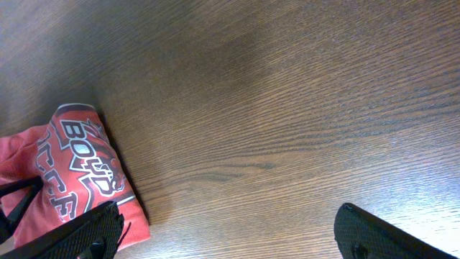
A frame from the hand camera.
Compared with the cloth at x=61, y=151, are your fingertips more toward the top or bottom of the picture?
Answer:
bottom
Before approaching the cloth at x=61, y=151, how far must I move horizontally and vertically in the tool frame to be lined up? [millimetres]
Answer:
left 200 millimetres / down 68 millimetres
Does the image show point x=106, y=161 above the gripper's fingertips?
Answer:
yes
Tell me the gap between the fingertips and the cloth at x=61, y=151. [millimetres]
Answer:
270 millimetres
